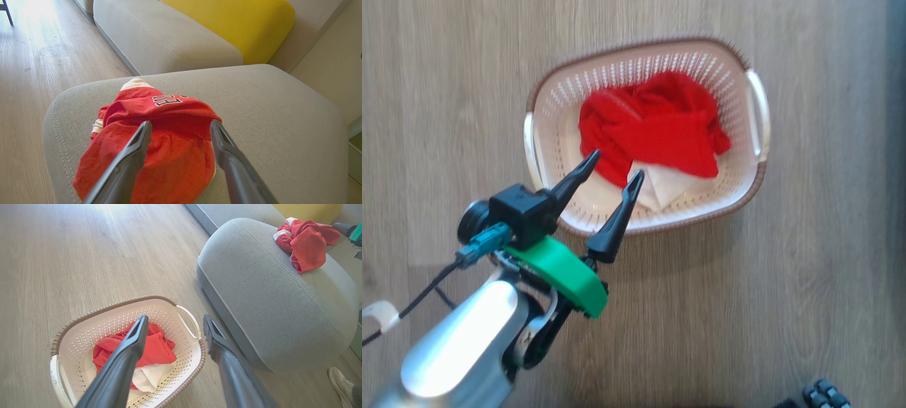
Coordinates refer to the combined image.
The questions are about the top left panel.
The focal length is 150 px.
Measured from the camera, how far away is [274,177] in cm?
23.5

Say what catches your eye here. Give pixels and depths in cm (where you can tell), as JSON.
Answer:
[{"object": "grey seat", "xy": [272, 113], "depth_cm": 36.7}, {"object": "yellow cushion", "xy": [227, 20]}]

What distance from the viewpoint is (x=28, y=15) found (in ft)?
3.23

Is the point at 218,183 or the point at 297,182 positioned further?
the point at 297,182

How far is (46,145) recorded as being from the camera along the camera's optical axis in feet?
0.65

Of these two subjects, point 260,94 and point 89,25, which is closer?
point 260,94

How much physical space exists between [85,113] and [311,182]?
1.297 feet

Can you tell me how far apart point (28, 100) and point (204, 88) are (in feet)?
2.30

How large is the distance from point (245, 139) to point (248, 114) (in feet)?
0.26

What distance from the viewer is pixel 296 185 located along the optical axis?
0.24 meters

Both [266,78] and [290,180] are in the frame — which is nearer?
[290,180]

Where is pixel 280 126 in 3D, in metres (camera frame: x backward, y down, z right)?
(-0.337, 0.055, 0.226)

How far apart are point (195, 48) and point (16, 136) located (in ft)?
2.26

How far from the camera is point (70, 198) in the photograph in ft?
0.54

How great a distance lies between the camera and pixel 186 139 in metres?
0.14

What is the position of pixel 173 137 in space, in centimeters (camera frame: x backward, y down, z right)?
(-13.5, 3.2, -0.7)

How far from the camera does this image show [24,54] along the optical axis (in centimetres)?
71.7

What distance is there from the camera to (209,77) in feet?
1.32
